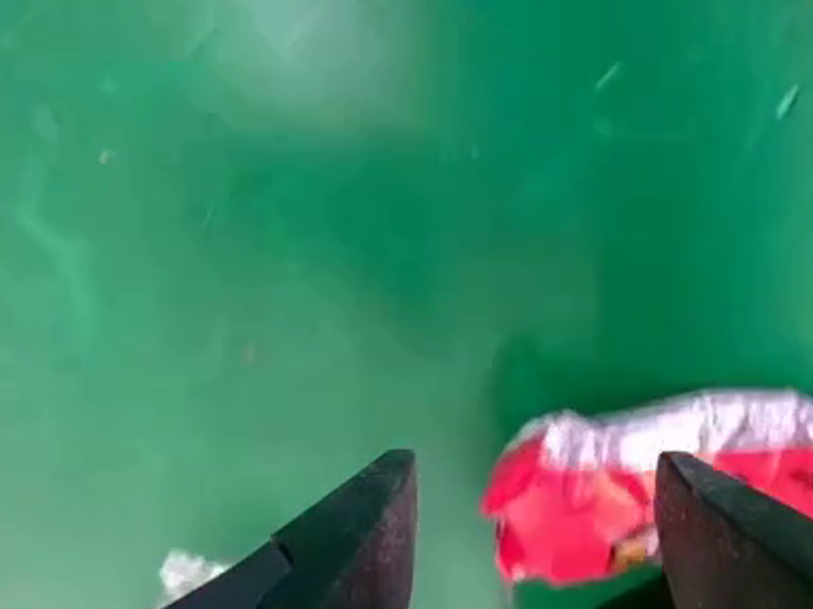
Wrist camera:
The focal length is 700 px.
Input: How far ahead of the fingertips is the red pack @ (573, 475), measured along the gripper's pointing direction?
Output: 0.3 inches.
